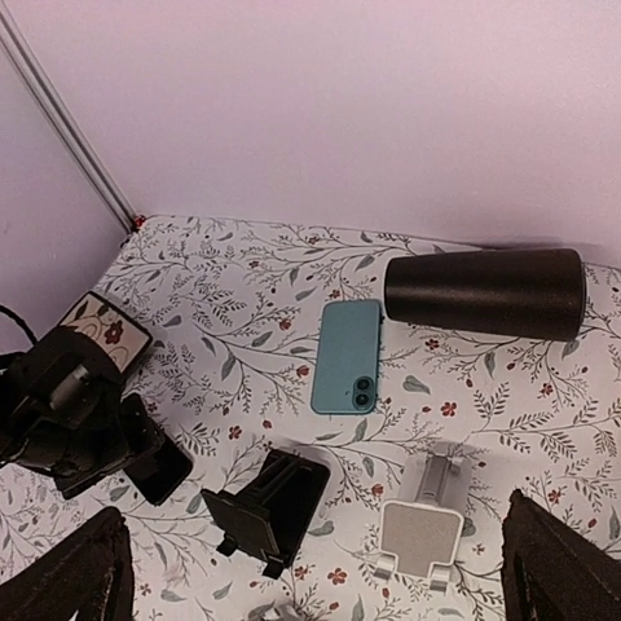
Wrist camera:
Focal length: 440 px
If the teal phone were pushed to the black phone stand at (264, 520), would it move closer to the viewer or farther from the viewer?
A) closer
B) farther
A
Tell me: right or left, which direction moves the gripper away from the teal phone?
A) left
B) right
A
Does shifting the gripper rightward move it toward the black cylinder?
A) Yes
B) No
A
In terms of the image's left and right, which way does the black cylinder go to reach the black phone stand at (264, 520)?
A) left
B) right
A
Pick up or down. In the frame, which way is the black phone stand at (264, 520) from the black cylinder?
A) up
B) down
B
